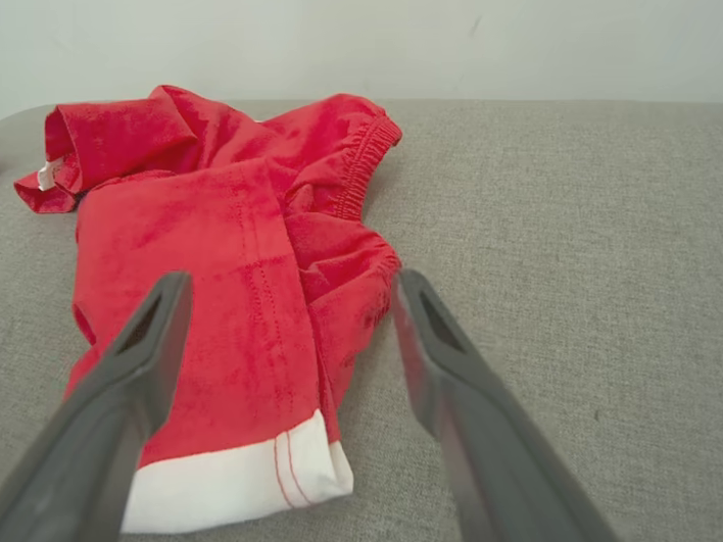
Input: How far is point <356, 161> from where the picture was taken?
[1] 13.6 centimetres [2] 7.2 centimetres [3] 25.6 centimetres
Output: [3]
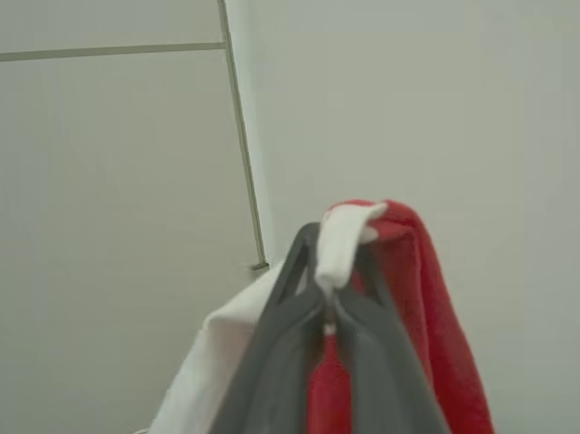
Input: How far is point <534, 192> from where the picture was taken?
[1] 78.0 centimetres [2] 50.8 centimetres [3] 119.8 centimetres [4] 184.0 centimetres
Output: [2]
